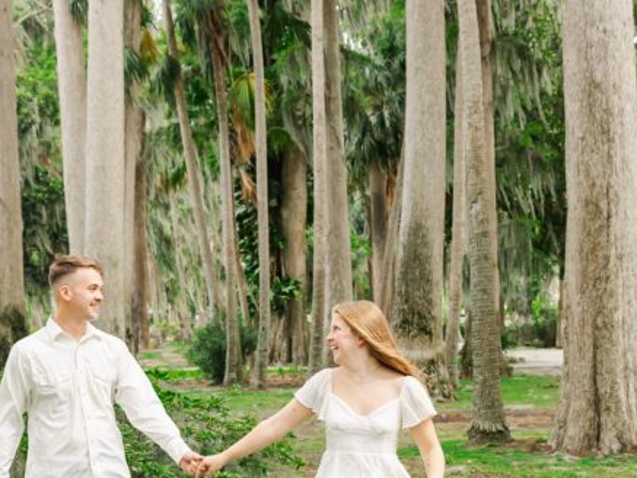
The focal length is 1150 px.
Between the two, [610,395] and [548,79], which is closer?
[610,395]

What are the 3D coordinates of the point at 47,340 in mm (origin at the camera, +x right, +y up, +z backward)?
(-1035, -387, -4367)

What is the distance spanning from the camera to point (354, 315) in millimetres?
4216

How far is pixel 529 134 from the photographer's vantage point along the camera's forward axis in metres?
22.9

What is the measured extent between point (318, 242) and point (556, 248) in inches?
355

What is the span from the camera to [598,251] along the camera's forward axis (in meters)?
10.8

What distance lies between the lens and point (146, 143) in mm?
29381

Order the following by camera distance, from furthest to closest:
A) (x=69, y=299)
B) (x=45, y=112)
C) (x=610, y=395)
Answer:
1. (x=45, y=112)
2. (x=610, y=395)
3. (x=69, y=299)

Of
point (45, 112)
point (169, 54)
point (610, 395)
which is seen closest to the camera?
point (610, 395)

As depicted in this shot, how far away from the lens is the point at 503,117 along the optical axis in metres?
22.4

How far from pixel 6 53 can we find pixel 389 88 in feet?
32.6

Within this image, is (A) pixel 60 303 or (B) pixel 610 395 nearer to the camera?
(A) pixel 60 303

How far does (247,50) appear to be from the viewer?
77.6 feet

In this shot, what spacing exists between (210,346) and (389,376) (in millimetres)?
18763

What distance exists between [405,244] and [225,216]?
23.9 ft

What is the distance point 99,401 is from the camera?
14.2 ft

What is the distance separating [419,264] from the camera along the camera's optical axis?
1547 centimetres

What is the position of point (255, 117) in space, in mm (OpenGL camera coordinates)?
(-1198, 2302, -22222)

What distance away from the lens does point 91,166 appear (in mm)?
14003

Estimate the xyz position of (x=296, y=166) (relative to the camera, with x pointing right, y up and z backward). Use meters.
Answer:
(-0.50, 1.63, -26.58)

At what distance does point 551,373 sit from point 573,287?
557 inches

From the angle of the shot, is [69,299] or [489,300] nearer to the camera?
[69,299]

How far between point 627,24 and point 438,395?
7.33m
